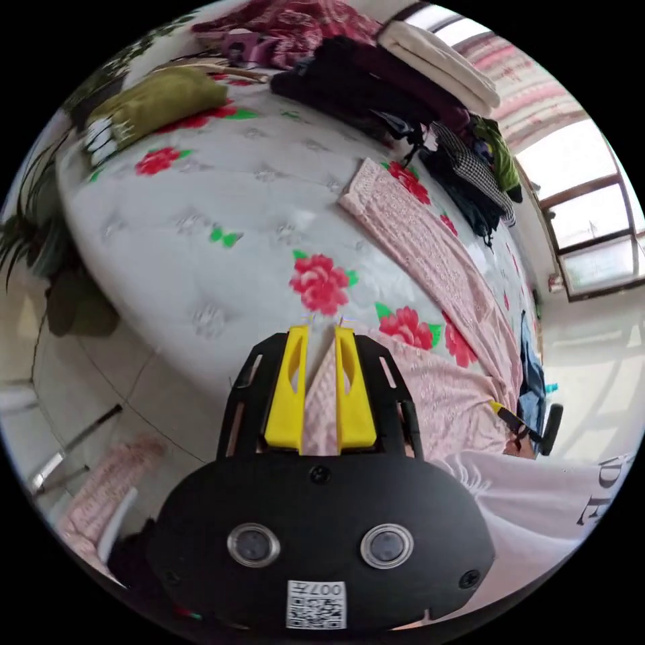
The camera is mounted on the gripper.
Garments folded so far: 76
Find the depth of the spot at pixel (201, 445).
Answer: 15.2 cm.
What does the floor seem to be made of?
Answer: The floor seems to be made of pale, glossy tiles.
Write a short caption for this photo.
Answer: A black and yellow gripper reaches over pink clothing on a flower-patterned bed.
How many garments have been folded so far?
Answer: 76 garments
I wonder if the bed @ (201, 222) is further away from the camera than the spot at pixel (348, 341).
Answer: Yep.
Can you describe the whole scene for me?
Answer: A gripper with yellow fingers is held over a bed with a white, red-flowered cover, where a pink patterned garment is spread out. Stacks of dark and light folded clothes sit further back, with an olive green item off to the left. There is a bright window on the right and leafy greenery on the left.
